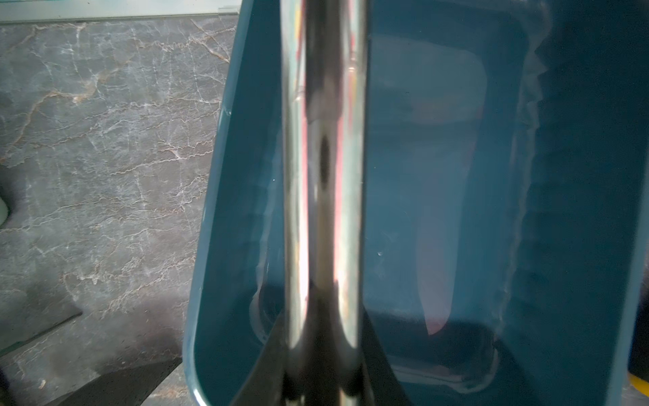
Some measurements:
Question: For this image, determine the depth of pixel x=101, y=305. Give it in metres. No need to be exact.
Answer: 0.22 m

Question: Guess how far pixel x=121, y=288 is from the lens. Give it in metres. No need to be exact.
Answer: 0.22 m

Question: I'm checking: pixel x=184, y=172 further than 0.1 m from the camera?
Answer: yes

Question: Which is nearest the camera out of pixel x=498, y=109 and pixel x=216, y=214?
Answer: pixel x=216, y=214

Question: What is the true 3D distance from pixel x=101, y=305 to pixel x=423, y=303? Give it in metres. No need to be exact.
Answer: 0.30 m

